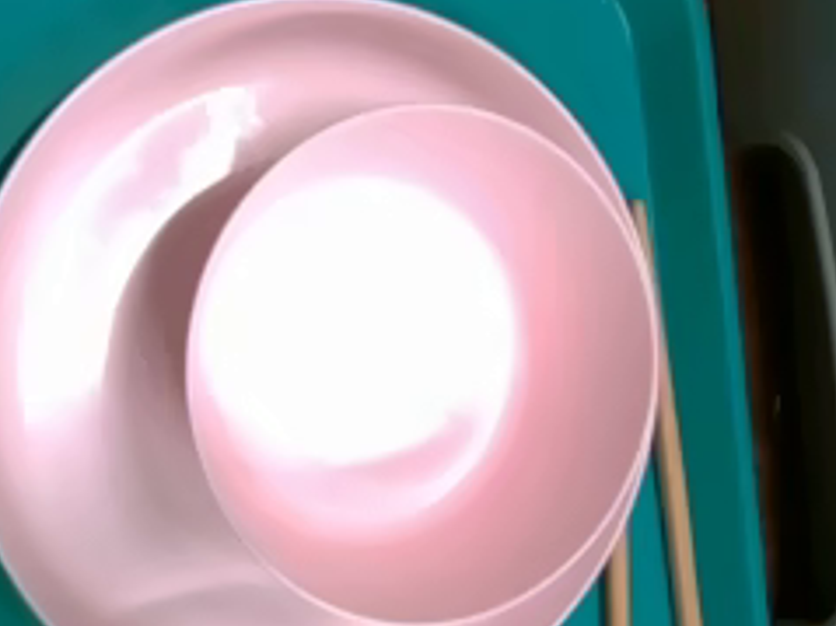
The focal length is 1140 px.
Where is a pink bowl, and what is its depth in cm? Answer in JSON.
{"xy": [424, 302], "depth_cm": 30.1}
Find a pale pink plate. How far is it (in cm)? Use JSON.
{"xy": [145, 585], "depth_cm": 28.1}
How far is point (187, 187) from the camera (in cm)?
27.5
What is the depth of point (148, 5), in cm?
27.7
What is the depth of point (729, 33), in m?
0.336
